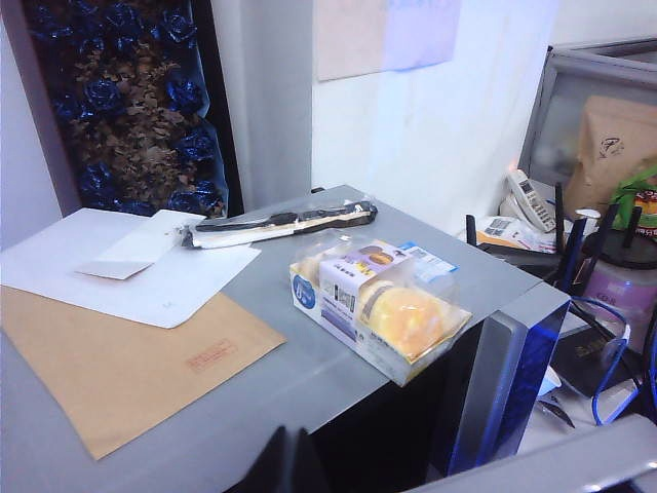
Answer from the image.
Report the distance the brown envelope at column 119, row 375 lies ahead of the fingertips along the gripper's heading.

17.1 centimetres.

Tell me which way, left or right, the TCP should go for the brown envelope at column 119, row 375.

Left.

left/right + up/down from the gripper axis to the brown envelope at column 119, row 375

14.0 centimetres to the left; 15.1 centimetres down.

